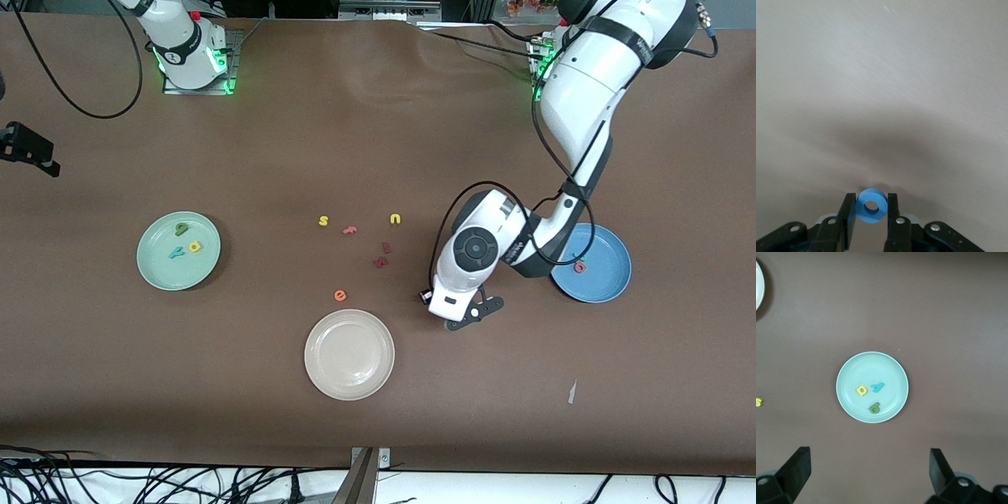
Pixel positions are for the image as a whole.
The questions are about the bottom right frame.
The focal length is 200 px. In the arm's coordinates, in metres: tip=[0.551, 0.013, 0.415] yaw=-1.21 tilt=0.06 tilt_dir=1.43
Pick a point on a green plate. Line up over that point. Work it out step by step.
Green plate: at (850, 365)
Where the gripper would land: (888, 387)
Gap right in the image ≈ -0.104 m
Gap up in the image ≈ 0.064 m
Image right, in the arm's axes = (cos(yaw), sin(yaw)) = (cos(-1.21), sin(-1.21)) = (0.353, -0.936)
Image up, in the arm's axes = (-sin(yaw), cos(yaw)) = (0.936, 0.353)
Move = gap right × image right + gap up × image up = -0.104 × (0.353, -0.936) + 0.064 × (0.936, 0.353) = (0.023, 0.120) m
New position = tip + move = (0.551, 0.013) + (0.023, 0.120) = (0.574, 0.133) m
Length of the move = √(0.023² + 0.120²) = 0.122 m
Lined up before the move (within 0.02 m)? 0.122 ≥ 0.02, so no
